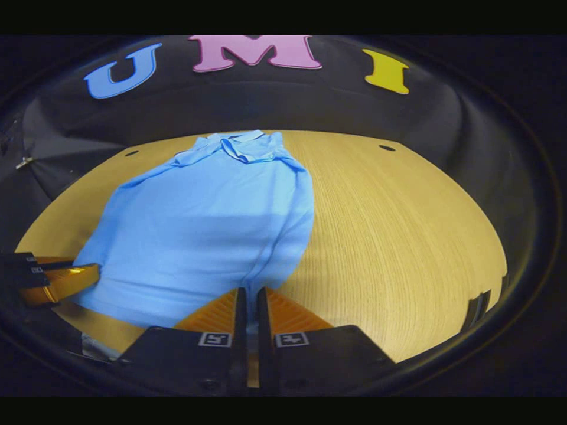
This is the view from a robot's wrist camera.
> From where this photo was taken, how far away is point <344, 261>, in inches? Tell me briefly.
Looks like 6.9 inches.
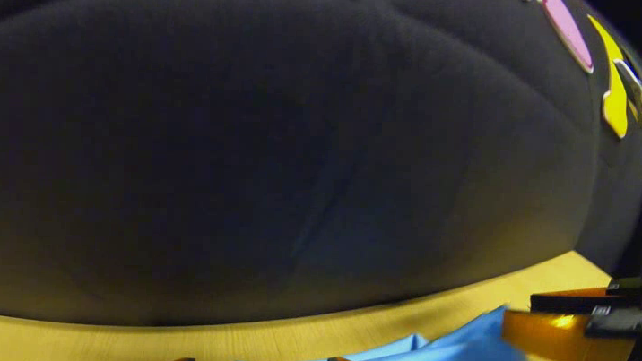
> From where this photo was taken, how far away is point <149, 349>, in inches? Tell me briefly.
Looks like 8.3 inches.
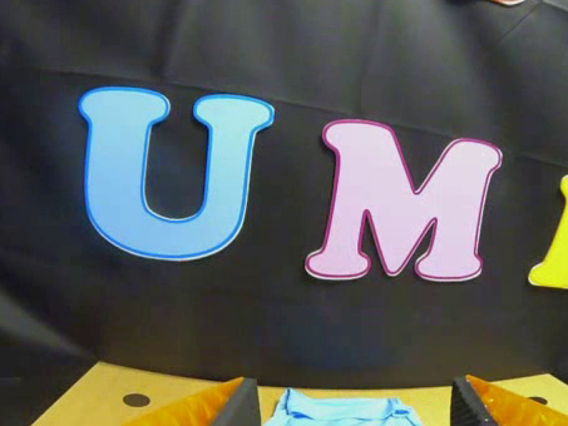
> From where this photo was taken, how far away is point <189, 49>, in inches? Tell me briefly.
Looks like 26.4 inches.
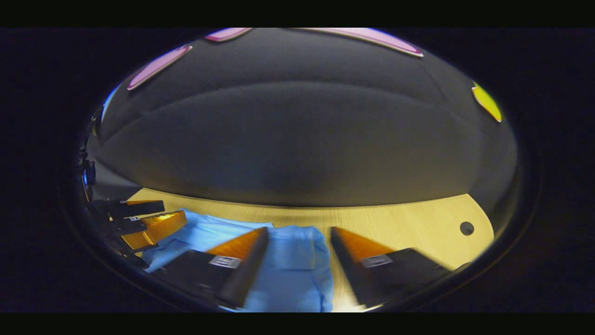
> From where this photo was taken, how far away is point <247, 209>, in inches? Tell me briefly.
Looks like 12.7 inches.
